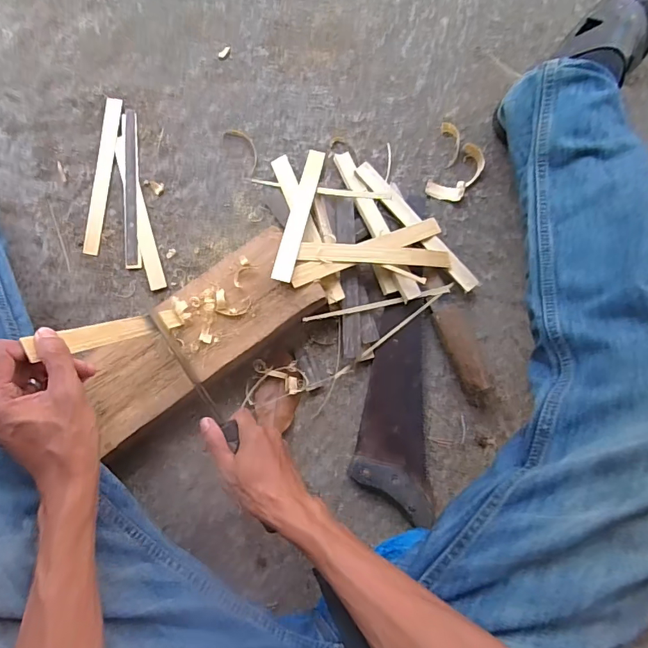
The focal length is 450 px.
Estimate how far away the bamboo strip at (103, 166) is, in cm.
63.9
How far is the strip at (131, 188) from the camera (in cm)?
63.7
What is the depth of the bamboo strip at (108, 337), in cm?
45.4
